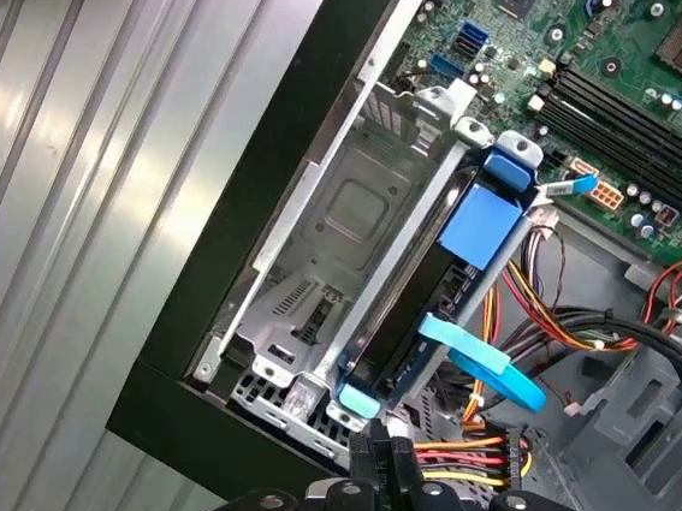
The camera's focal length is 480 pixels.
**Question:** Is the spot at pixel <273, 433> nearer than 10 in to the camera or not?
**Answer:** yep

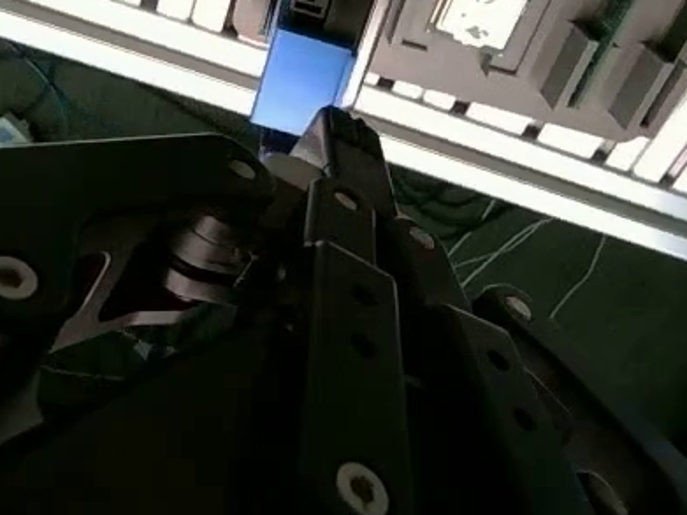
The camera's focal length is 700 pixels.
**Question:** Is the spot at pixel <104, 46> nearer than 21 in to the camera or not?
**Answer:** yep

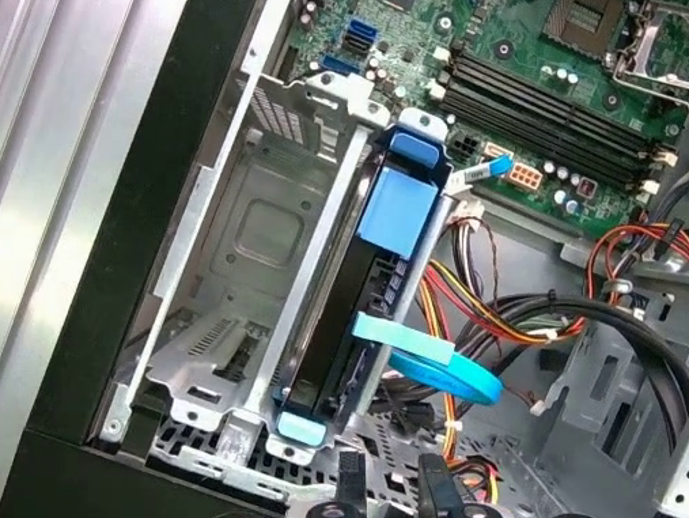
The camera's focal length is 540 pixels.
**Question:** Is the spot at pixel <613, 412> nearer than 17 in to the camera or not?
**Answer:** yep

